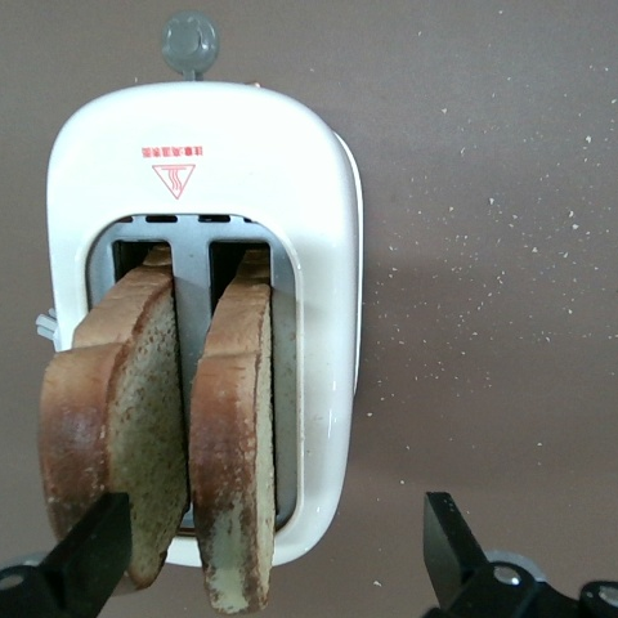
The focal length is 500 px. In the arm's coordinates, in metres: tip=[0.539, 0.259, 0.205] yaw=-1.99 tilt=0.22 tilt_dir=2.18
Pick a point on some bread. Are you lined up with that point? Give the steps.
Bread: pixel (113, 431)
Spot straight below the gripper: (299, 429)
Error right in the picture ~ -0.047 m
Error up in the picture ~ 0.031 m
Picture right, in the arm's axes = (cos(yaw), sin(yaw)) = (cos(-1.99), sin(-1.99)) = (-0.407, -0.913)
Picture up, in the arm's axes = (-sin(yaw), cos(yaw)) = (0.913, -0.407)
Move = error right * picture right + error up * picture up = -0.047 * (-0.407, -0.913) + 0.031 * (0.913, -0.407) = (0.047, 0.030) m
Target = tip + move = (0.539, 0.259) + (0.047, 0.030) = (0.586, 0.289) m
Length of the move = sqrt(0.047**2 + 0.030**2) = 0.056 m
Lined up (within 0.02 m)? 0.056 >= 0.02, so no
